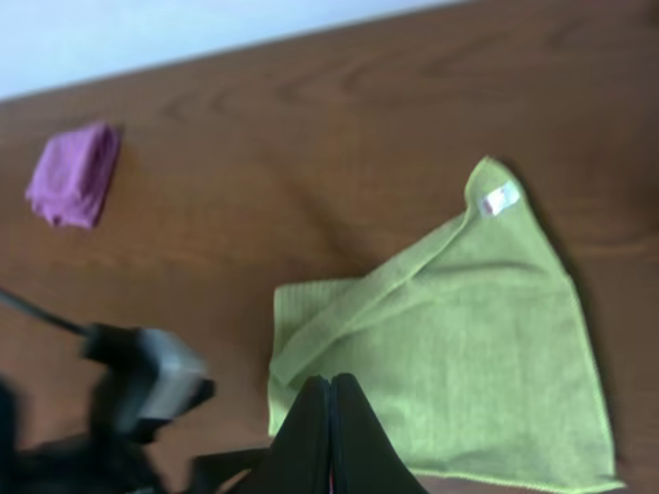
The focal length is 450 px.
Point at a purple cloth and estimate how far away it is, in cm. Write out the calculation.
Pixel: (70, 183)
Edges: (55, 225), (87, 126)
Size in pixels = √((87 - 55)² + (225 - 126)²) = 104 px
Real size ≈ 15.5 cm
Distance from the camera = focal length × real size / size in pixels = 450 × 15.5 / 104 = 67.1 cm
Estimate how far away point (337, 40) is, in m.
0.60
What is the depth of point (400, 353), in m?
0.42
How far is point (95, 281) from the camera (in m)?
0.60
